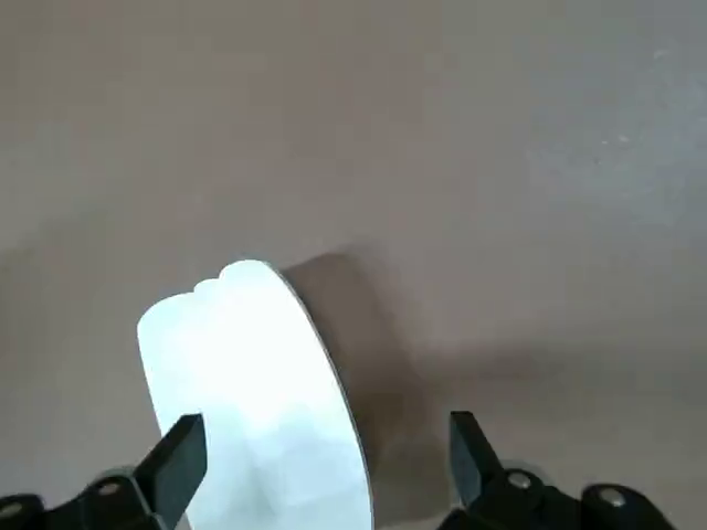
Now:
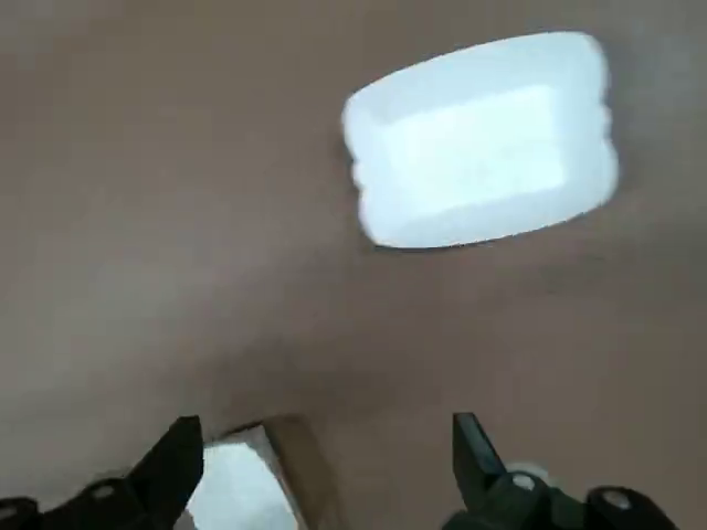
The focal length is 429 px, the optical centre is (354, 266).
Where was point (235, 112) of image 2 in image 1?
out of view
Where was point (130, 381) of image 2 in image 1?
[103, 344]
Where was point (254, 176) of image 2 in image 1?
[249, 50]
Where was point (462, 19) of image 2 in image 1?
out of view
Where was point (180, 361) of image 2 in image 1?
hidden
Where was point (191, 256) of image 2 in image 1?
[177, 167]
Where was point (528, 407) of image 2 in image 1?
[685, 318]
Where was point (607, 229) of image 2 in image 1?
out of view
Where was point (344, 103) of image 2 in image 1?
out of view
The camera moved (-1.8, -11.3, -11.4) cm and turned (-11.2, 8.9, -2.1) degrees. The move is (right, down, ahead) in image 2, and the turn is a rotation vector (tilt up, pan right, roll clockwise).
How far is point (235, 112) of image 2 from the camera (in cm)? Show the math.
Match in image 1: out of view, so can't triangulate
Depth by eye: about 32.8 cm
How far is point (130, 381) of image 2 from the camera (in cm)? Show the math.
Match in image 1: (103, 344)
Lens distortion: small
Corrected for the turn = (103, 344) rotated by (11.2, -8.9, 2.1) degrees = (7, 252)
Shift in y = 252 - 381 = -129 px
Pixels from centre = 252 - 266 = -14 px
Depth = (focal length * move down - pixels from centre * move ahead) / shift = (429 * (-11.3) - (-14) * (-11.4)) / (-129) = (-4847.7 - 159.6) / (-129) = -5007.3 / (-129) = 38.8 cm
